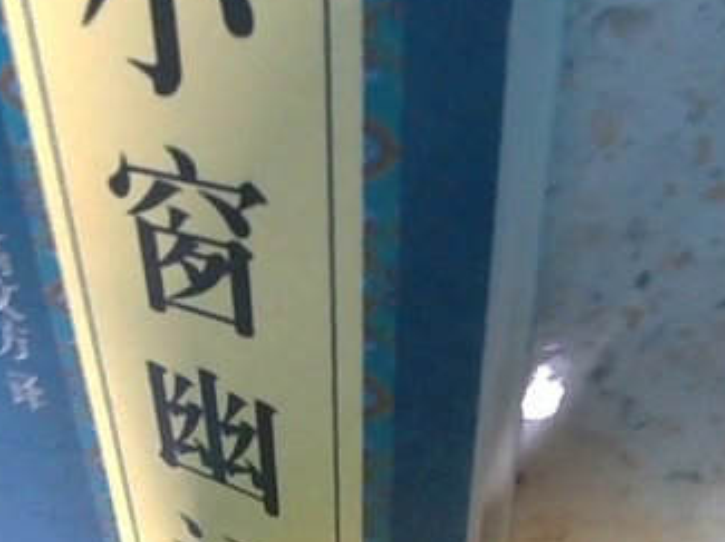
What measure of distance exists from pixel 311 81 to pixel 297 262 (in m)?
0.014

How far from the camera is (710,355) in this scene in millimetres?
75

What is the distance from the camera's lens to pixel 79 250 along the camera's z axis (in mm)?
73

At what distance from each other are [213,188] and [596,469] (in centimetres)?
4.6

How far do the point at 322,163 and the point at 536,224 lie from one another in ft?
0.067

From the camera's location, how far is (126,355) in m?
0.076

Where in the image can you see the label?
[190, 175]

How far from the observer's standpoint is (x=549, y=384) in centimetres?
8.1

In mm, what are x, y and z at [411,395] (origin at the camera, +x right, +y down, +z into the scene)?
(4, 10, 67)

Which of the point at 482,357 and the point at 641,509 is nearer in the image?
the point at 482,357

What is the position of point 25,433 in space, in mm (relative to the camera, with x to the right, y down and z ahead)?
(-35, 17, 88)

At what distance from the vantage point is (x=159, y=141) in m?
0.065

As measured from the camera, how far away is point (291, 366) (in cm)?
7.0

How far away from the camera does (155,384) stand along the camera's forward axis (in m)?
0.077

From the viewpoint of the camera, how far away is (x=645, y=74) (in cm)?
6.6

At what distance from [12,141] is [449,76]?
0.121 ft
